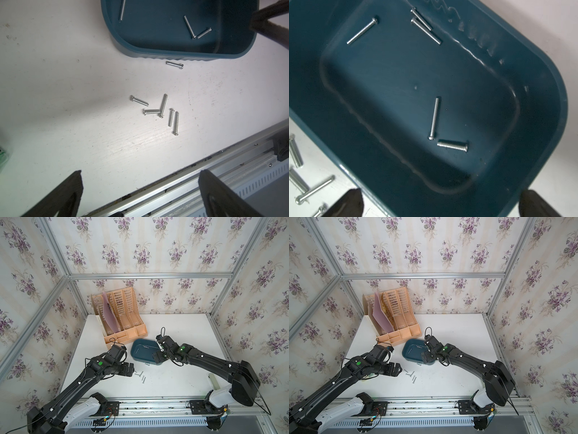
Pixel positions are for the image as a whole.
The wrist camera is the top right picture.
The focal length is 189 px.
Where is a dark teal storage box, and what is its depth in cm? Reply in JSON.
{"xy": [294, 76], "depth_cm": 18.3}
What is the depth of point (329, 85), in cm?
22.0
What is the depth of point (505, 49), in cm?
17.3
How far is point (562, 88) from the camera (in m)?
0.142
